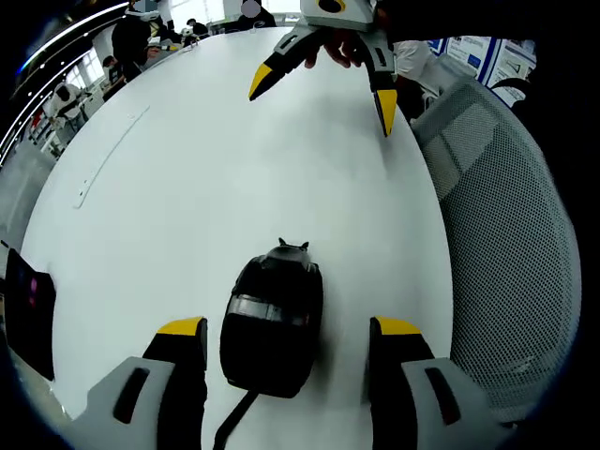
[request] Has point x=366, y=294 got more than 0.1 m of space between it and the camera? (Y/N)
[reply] Y
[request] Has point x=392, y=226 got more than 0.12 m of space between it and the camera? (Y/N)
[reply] Y
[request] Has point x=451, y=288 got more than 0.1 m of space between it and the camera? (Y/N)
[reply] Y
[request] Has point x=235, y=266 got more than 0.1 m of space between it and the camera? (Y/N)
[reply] Y
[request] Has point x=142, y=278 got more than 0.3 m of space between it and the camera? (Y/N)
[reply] N
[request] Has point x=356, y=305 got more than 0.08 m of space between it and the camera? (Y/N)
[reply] Y
